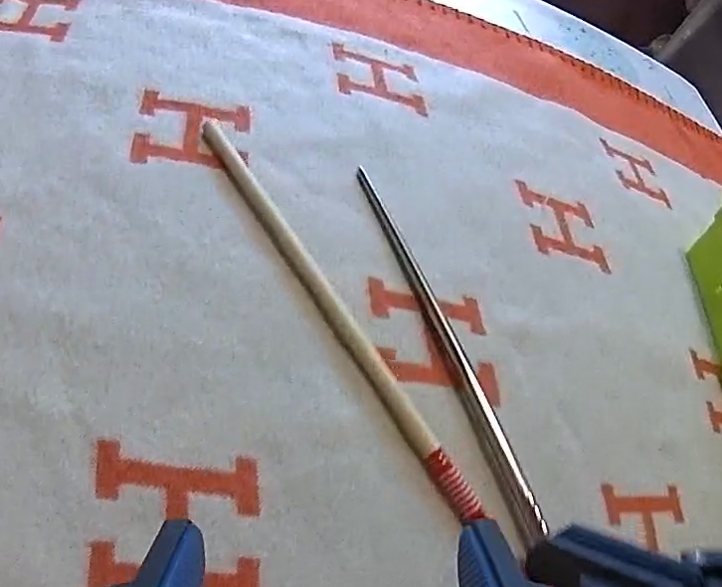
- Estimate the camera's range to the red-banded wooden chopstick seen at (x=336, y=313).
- About 20.2 cm
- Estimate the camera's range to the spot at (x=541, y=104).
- About 34.6 cm
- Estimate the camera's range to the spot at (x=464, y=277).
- About 23.7 cm
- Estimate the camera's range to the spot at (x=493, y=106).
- About 32.1 cm
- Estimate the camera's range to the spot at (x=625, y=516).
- About 20.5 cm
